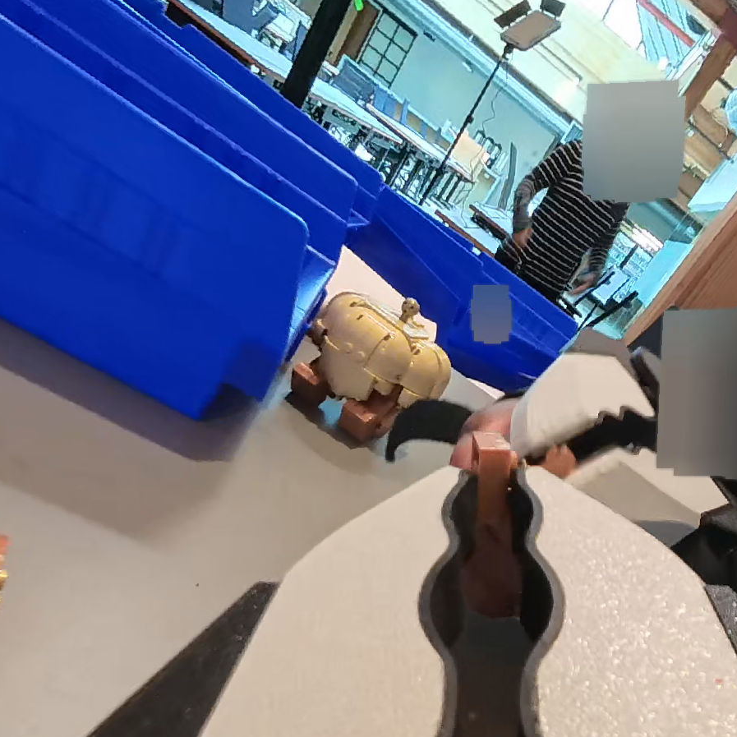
### If I'm looking through this camera, how far away is point 454,589? [cm]
9.7

### Depth estimate for point 663,666, please. [cm]
6.9

### Guess how far point 158,369 is from the lens. [cm]
30.6

### Let me know the depth of point 352,673. [cm]
7.5

### Find the distance between point 158,369 and point 454,589. [cm]
23.2

### Can you measure point 329,597 to point 375,419? [cm]
28.9

### For this image, is point 565,520 less than 18 centimeters away from the camera?
yes

### Distance of point 565,520 relative to point 352,673? [cm]
4.5

